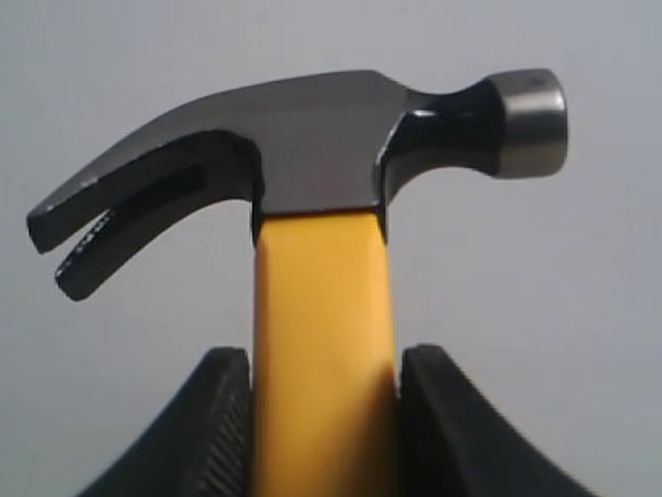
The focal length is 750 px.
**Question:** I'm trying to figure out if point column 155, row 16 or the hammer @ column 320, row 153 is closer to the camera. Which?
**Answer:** The hammer @ column 320, row 153.

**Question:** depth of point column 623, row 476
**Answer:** 52.5 centimetres.

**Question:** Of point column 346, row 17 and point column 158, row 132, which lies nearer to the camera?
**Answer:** Point column 158, row 132.

